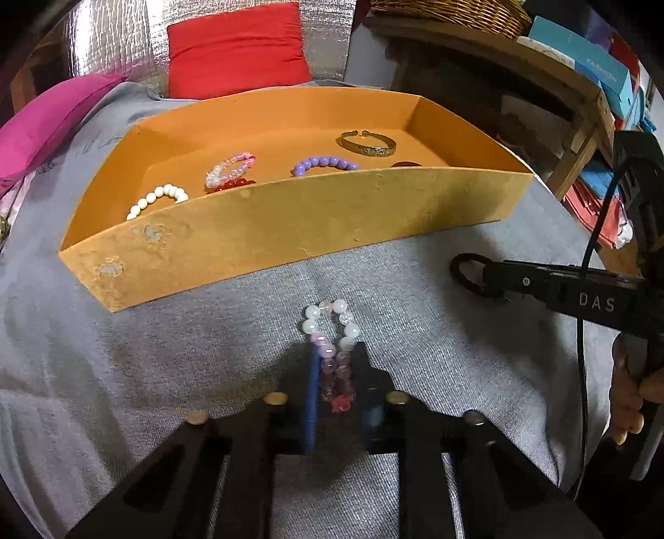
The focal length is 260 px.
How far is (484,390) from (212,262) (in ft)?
0.562

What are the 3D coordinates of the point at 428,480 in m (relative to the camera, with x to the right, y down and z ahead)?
(0.023, 0.046, 0.043)

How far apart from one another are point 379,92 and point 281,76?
441 mm

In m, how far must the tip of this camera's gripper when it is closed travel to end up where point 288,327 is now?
0.026

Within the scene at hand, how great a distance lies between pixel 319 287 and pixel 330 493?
0.371ft

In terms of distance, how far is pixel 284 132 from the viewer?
0.255 metres

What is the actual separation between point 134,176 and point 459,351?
1.025ft

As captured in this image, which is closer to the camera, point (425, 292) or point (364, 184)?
point (364, 184)

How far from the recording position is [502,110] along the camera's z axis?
527mm

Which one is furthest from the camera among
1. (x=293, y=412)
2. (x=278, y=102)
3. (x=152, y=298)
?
(x=278, y=102)

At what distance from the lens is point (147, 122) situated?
17.5 cm

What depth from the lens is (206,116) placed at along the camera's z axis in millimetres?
206

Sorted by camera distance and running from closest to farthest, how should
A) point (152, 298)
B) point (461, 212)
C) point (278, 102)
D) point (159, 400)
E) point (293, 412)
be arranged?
point (293, 412), point (159, 400), point (152, 298), point (461, 212), point (278, 102)

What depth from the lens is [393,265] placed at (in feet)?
0.535

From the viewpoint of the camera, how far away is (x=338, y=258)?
162 millimetres

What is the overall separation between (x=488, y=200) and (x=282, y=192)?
0.551ft

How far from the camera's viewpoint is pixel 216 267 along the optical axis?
0.133m

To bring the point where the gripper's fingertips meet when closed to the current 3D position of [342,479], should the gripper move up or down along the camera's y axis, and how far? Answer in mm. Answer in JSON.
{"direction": "down", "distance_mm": 56}

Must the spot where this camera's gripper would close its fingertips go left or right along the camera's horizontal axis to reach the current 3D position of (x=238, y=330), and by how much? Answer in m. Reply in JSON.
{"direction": "left", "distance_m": 0.051}

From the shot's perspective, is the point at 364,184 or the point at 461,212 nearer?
the point at 364,184

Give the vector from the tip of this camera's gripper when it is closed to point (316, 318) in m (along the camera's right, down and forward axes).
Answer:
(-0.008, -0.016, 0.007)

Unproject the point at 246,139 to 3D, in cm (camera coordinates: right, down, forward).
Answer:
(-9.6, -16.4, 24.4)

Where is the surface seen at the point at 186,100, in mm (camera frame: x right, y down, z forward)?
(-314, -398, 375)

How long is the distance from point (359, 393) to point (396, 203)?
10.9cm

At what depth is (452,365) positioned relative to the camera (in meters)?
0.127

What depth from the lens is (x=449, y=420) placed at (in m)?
0.067
